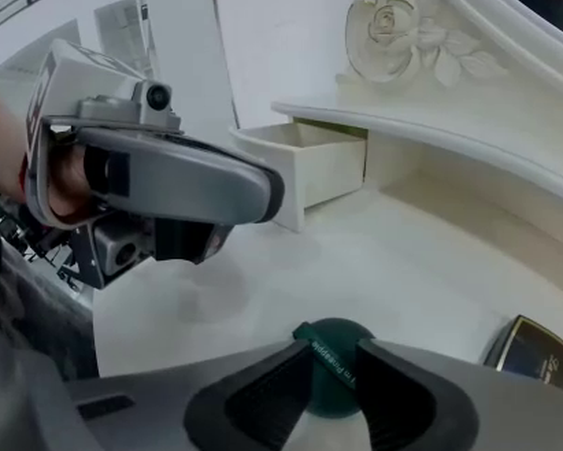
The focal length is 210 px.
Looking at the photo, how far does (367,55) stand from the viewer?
0.750 feet

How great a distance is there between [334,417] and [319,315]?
0.202 feet

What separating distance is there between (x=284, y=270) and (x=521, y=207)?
0.26 meters

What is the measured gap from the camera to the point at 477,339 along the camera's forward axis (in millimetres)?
81

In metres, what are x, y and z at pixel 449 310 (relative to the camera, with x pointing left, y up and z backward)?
(-0.109, -0.058, -0.102)

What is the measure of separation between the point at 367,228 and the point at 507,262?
0.13 meters

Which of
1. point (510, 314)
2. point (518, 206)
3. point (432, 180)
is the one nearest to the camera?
point (510, 314)

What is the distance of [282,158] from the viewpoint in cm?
16.2

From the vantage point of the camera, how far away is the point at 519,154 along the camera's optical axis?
7.0cm

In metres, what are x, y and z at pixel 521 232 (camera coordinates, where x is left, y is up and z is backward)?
(-0.239, -0.004, -0.123)

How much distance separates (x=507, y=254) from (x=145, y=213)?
0.26 meters

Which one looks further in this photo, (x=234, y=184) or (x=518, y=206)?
(x=518, y=206)

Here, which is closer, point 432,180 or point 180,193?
point 180,193

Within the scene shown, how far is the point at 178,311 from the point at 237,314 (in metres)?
0.05

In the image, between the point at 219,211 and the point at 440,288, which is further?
the point at 440,288

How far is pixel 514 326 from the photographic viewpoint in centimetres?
6.3

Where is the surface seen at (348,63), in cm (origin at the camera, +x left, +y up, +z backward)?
(-8.8, 24.9, -26.1)

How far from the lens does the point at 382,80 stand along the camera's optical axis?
0.744 ft

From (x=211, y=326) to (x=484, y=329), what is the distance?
0.19m

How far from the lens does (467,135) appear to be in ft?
0.32

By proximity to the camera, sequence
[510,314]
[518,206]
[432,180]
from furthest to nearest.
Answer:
[432,180]
[518,206]
[510,314]

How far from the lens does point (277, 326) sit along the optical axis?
5.06 inches

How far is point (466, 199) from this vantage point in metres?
0.18
